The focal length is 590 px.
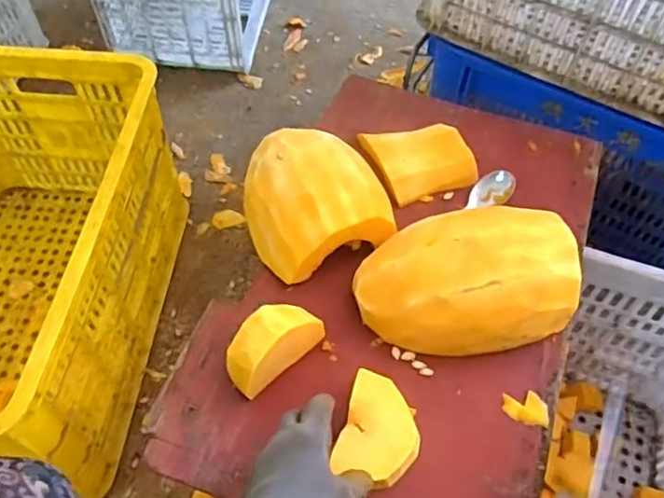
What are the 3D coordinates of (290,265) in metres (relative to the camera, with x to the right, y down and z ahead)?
(-0.041, 0.016, 0.580)

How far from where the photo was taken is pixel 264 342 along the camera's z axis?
50.2 centimetres

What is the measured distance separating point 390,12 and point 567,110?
650mm

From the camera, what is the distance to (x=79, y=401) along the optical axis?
24.96 inches

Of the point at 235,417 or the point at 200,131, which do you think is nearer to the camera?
the point at 235,417

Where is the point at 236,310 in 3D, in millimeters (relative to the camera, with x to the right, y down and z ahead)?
(-93, 59, 570)

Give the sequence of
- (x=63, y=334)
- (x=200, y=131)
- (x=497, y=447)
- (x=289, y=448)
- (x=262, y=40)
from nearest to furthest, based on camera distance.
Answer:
(x=289, y=448)
(x=497, y=447)
(x=63, y=334)
(x=200, y=131)
(x=262, y=40)

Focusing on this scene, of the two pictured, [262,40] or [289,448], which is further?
[262,40]

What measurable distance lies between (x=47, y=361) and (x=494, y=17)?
0.65 m

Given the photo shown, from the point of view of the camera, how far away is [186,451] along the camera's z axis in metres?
0.50

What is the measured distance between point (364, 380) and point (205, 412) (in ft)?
0.47

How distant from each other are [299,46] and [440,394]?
2.984 feet

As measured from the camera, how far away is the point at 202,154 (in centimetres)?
105.4

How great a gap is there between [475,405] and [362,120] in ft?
1.21

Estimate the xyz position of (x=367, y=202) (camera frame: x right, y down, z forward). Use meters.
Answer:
(0.036, -0.046, 0.588)

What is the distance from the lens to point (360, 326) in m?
0.58

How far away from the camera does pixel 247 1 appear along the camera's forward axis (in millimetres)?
1273

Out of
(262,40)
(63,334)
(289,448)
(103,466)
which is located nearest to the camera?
(289,448)

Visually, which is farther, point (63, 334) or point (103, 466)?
point (103, 466)

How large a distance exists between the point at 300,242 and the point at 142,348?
36.5 centimetres

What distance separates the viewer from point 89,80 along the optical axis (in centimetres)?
78.4

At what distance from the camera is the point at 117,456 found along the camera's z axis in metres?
0.73

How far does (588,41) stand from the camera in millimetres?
709
